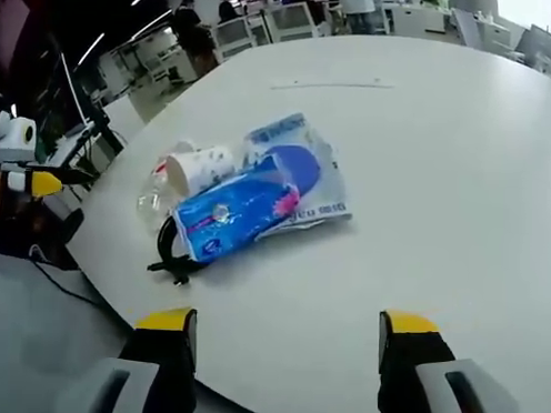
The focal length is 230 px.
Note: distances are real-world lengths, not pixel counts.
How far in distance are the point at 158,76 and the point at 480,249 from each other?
208.16 inches

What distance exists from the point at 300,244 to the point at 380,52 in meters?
0.687

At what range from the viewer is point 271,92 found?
1.710 feet

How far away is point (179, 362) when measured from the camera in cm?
6.4

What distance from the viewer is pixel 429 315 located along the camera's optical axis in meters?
0.158

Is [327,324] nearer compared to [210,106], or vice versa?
[327,324]

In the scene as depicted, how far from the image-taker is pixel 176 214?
230mm

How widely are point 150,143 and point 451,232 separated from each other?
67.3 cm

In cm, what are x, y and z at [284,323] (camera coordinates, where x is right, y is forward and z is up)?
(0.8, 19.6, -10.7)

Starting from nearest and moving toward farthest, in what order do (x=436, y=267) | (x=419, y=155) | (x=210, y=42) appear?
(x=436, y=267) → (x=419, y=155) → (x=210, y=42)

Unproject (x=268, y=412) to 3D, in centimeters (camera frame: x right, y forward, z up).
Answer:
(-0.8, 14.5, -17.7)

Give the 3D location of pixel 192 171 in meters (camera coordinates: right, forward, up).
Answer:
(-0.102, 0.276, 0.043)

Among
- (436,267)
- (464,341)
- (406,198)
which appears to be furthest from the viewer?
(406,198)

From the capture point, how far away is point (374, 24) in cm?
185.9

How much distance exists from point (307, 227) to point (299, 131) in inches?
7.09

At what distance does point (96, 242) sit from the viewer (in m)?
0.369

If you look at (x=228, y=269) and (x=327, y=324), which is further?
(x=228, y=269)

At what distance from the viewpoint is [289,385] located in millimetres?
158

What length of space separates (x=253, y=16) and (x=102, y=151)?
8.679 feet

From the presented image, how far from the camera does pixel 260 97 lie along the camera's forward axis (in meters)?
0.524

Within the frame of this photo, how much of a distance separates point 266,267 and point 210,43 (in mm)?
3705

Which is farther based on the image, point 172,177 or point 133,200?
point 133,200

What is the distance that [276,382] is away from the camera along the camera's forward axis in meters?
0.162
